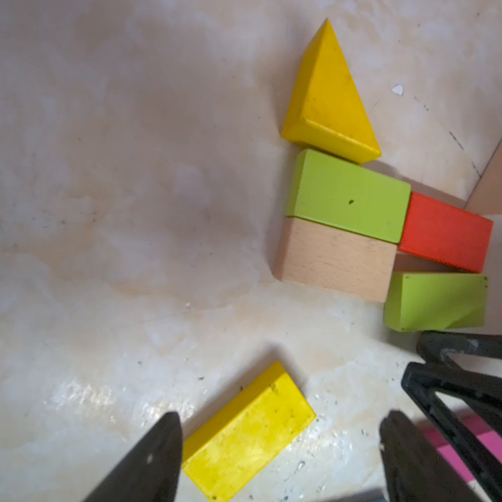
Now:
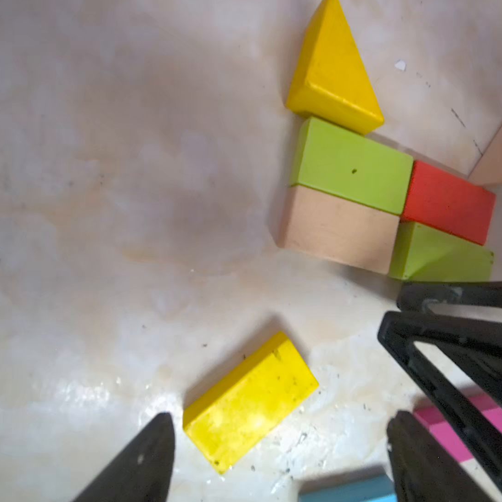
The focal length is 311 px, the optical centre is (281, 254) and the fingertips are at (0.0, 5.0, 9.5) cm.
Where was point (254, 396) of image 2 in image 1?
[251, 430]
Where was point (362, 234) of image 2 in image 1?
[359, 264]
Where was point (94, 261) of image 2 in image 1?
[89, 299]
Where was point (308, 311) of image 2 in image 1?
[305, 340]
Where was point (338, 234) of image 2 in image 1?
[334, 266]
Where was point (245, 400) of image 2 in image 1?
[242, 434]
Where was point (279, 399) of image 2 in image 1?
[277, 432]
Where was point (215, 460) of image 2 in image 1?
[213, 495]
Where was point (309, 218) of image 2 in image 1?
[306, 251]
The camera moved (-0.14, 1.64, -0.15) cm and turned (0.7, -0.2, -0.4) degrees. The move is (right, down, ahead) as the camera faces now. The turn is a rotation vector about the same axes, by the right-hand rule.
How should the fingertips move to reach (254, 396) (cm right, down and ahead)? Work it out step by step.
Same point in image 1: (251, 430)
Lens distortion: small
Corrected for the turn = (251, 430) rotated by (-0.7, 0.2, 0.4) degrees = (251, 435)
Parallax in y = 435 - 396 = 39 px
Pixels from centre = 435 - 254 = 181 px
Depth = (focal length * move down - pixels from centre * move ahead) / parallax = (311 * 1.64 - 181 * (-0.15)) / 39 = (510.04 - (-27.15)) / 39 = 537.19 / 39 = 13.8 cm
Right of the camera ~ -1.2 cm
Down from the camera ~ 5.9 cm
From the fingertips = (right, down, depth) - fingertips = (-1.2, 5.9, 13.8) - (0.0, 5.0, 9.5) = (-1.2, 0.9, 4.3) cm
Would the fingertips close on that exact spot? no
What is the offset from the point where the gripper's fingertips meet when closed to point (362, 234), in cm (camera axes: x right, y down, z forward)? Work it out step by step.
Same point in image 1: (359, 264)
Lens distortion: small
Corrected for the turn = (359, 264) rotated by (-0.7, 0.2, 0.4) degrees = (360, 268)
Parallax in y = 268 - 234 = 34 px
Pixels from centre = 268 - 254 = 14 px
Depth = (focal length * move down - pixels from centre * move ahead) / parallax = (311 * 1.64 - 14 * (-0.15)) / 34 = (510.04 - (-2.1)) / 34 = 512.14 / 34 = 15.1 cm
Right of the camera = (x - centre x) * depth / focal length = (362 - 281) * 15.1 / 311 = 3.9 cm
Down from the camera = (y - centre y) * depth / focal length = (234 - 254) * 15.1 / 311 = -1.0 cm
From the fingertips = (right, down, depth) - fingertips = (3.9, -1.0, 15.1) - (0.0, 5.0, 9.5) = (3.9, -6.0, 5.6) cm
Would the fingertips close on that exact spot? no
